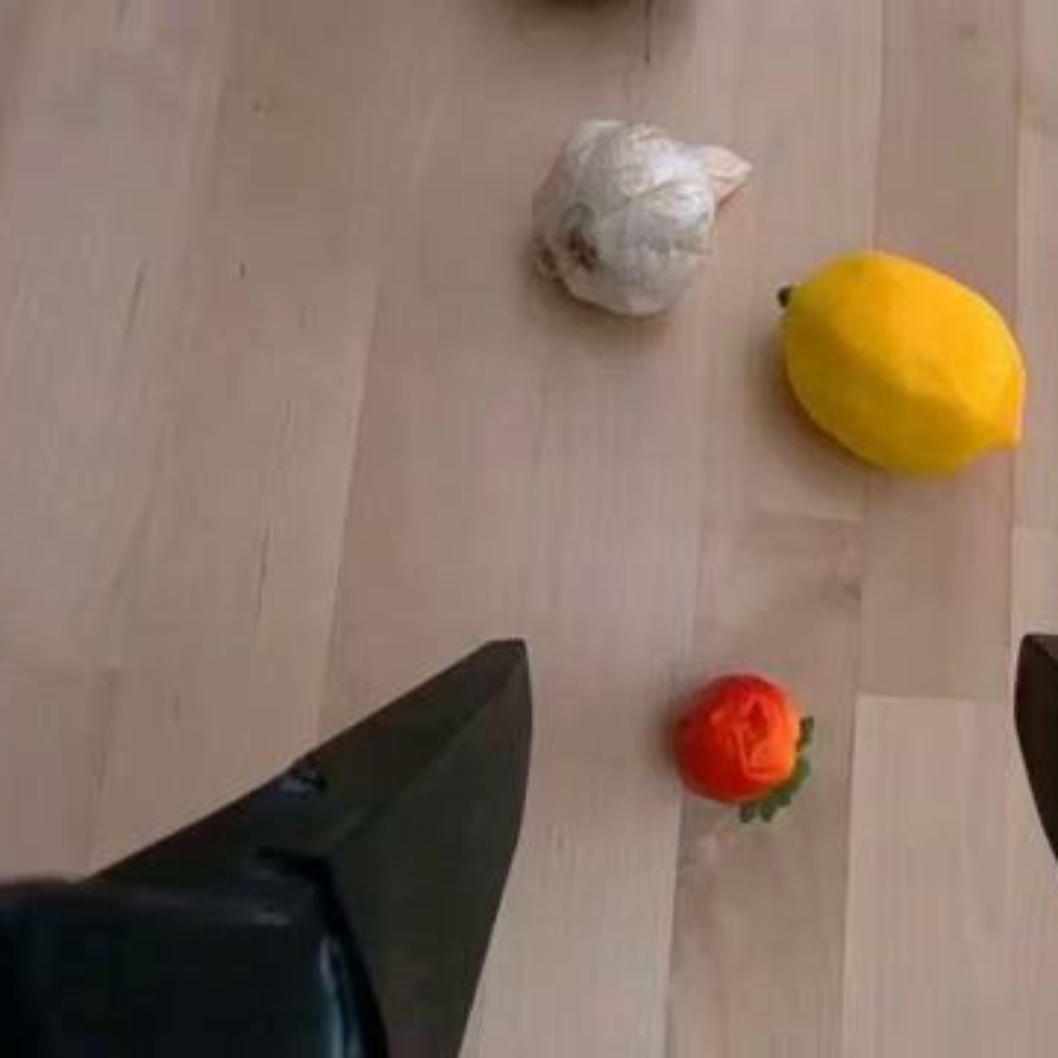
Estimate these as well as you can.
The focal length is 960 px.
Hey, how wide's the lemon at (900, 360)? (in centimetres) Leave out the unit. 6.1
